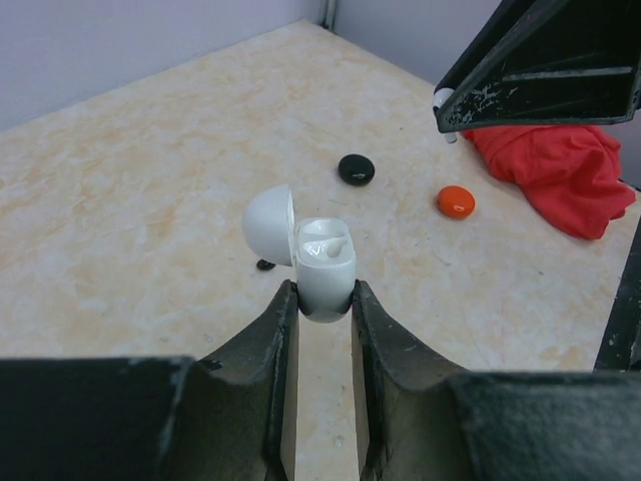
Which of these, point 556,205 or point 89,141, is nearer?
point 89,141

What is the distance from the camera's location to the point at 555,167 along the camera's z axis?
51.0 cm

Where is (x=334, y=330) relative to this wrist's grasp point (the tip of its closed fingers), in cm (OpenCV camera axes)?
(0.7, 6.8, 23.4)

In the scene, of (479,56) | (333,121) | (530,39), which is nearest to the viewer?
(530,39)

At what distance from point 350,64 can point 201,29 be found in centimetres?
26.1

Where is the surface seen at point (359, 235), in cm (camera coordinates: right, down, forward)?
(3.9, -0.6, 46.2)

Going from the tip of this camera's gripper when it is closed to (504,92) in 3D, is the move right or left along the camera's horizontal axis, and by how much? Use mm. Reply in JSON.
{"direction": "right", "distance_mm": 80}

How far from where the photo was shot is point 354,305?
135mm

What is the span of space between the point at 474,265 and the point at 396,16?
0.558 metres

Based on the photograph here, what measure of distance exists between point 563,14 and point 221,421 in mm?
184

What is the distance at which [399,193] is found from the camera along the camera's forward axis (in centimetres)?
51.9

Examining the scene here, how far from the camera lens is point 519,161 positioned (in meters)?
0.529

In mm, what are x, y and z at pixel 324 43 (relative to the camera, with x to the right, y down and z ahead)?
(-3, -381, 751)

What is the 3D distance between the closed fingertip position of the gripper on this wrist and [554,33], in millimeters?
138

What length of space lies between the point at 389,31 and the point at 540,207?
1.593ft

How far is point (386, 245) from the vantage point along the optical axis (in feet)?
1.508

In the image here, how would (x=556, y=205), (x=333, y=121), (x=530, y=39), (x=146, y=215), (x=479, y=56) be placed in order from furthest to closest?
(x=333, y=121)
(x=556, y=205)
(x=146, y=215)
(x=479, y=56)
(x=530, y=39)

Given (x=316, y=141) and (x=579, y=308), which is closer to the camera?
(x=579, y=308)

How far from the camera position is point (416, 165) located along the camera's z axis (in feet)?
1.840

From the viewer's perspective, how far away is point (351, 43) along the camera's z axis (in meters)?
0.768

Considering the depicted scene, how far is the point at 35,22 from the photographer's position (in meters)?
0.452

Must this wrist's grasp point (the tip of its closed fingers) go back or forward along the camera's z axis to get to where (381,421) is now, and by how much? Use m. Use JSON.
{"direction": "back", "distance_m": 0.070}

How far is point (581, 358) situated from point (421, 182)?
10.95 inches

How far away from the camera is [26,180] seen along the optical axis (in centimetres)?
43.9

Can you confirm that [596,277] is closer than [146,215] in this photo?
No

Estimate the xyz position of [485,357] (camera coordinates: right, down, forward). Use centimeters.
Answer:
(15.9, 11.6, 38.9)

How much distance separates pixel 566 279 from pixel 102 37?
67.3 centimetres
